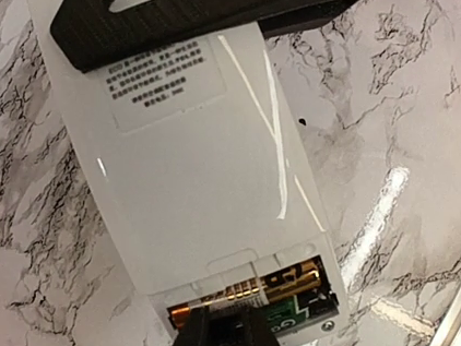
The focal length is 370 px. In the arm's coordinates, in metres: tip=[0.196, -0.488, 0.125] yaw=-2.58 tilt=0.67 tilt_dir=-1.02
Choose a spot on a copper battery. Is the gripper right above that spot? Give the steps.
Copper battery: pixel (256, 293)
Spot straight below the gripper: (227, 323)
Gap right in the picture ≈ 0.008 m
Gap up in the picture ≈ 0.009 m
Picture right, in the arm's axes = (cos(yaw), sin(yaw)) = (cos(-2.58), sin(-2.58)) = (-0.846, -0.533)
Picture up, in the arm's axes = (-sin(yaw), cos(yaw)) = (0.533, -0.846)
Move = gap right * picture right + gap up * picture up = 0.008 * (-0.846, -0.533) + 0.009 * (0.533, -0.846) = (-0.002, -0.012) m
Goal = tip + move = (0.196, -0.488) + (-0.002, -0.012) = (0.194, -0.500) m
Length of the move = sqrt((-0.002)^2 + (-0.012)^2) = 0.012 m
Lined up (within 0.02 m)? 0.012 < 0.02, so yes
